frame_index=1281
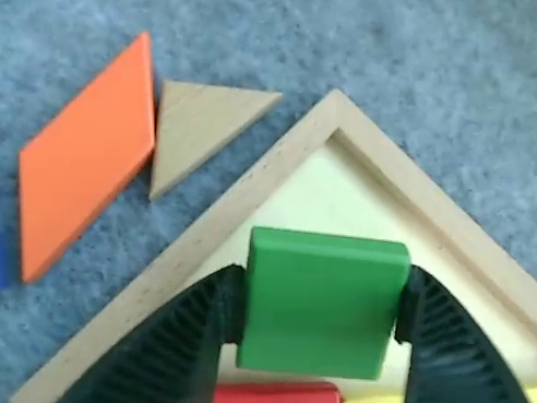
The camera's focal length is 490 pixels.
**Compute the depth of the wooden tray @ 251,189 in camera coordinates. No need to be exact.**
5 inches

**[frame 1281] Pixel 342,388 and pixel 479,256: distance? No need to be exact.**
2 inches

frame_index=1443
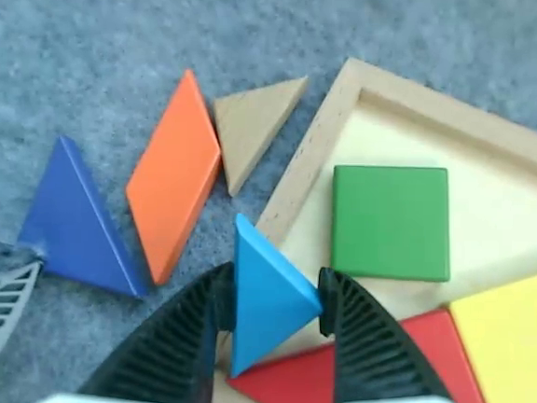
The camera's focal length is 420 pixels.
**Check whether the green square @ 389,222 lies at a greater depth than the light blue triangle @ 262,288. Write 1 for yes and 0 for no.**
1

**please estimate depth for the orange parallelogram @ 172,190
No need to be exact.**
6 inches

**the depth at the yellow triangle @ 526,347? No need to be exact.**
5 inches

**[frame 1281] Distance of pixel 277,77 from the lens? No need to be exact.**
6 inches

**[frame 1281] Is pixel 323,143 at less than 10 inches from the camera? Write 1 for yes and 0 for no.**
1

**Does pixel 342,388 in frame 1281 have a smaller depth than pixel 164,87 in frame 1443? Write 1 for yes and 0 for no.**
1

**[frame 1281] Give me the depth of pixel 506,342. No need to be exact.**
6 inches

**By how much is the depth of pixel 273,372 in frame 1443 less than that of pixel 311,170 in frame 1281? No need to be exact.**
1 inch

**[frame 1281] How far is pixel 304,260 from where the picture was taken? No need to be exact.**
4 inches

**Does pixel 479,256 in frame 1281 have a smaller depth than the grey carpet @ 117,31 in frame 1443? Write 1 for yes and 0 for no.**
1

